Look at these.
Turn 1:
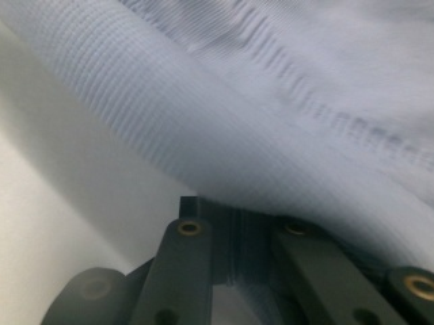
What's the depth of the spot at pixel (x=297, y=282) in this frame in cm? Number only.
6
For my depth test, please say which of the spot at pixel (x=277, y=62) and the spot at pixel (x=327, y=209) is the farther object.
spot at pixel (x=277, y=62)
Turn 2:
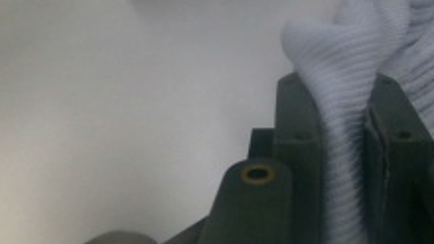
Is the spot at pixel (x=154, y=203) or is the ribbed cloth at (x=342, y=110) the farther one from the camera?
spot at pixel (x=154, y=203)
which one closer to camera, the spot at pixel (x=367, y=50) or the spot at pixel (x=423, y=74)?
spot at pixel (x=367, y=50)
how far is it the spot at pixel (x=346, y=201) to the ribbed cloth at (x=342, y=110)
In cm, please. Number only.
2
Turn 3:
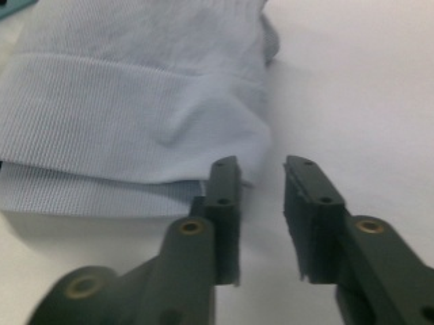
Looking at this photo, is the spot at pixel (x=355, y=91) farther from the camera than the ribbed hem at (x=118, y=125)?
yes
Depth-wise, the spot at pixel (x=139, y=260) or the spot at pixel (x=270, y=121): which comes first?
spot at pixel (x=139, y=260)
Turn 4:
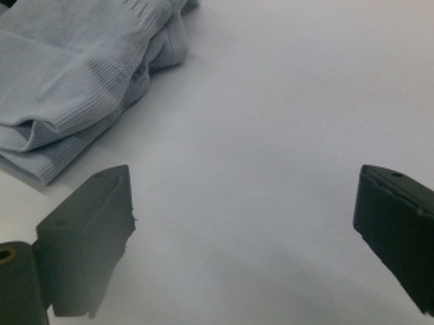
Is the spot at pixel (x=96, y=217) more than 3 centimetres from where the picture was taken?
yes
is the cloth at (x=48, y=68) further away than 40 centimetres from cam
no
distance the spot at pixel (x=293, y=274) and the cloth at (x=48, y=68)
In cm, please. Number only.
18
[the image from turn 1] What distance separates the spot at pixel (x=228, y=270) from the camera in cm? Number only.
8
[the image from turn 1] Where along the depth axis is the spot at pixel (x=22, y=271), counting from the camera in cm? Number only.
10
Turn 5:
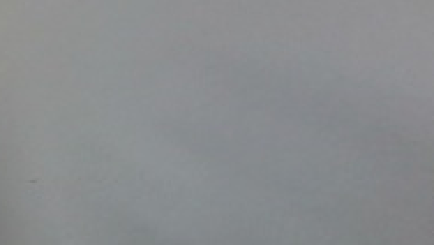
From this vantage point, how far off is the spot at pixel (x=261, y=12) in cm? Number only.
19
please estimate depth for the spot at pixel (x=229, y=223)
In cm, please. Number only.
14
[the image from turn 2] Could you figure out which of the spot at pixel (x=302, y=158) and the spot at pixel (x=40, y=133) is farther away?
spot at pixel (x=40, y=133)
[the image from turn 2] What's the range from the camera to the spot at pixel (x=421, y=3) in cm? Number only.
14
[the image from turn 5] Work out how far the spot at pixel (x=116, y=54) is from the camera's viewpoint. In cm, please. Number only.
18
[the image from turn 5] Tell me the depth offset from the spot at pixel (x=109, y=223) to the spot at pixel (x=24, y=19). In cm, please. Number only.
5
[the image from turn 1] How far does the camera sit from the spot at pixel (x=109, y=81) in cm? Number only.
9
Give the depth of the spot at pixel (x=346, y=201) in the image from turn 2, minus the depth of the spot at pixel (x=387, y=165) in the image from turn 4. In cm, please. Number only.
-8
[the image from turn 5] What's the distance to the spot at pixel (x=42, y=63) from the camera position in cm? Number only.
18
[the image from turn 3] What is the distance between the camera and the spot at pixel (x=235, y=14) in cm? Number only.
17
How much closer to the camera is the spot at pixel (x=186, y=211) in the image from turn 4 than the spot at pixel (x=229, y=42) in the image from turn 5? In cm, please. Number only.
4
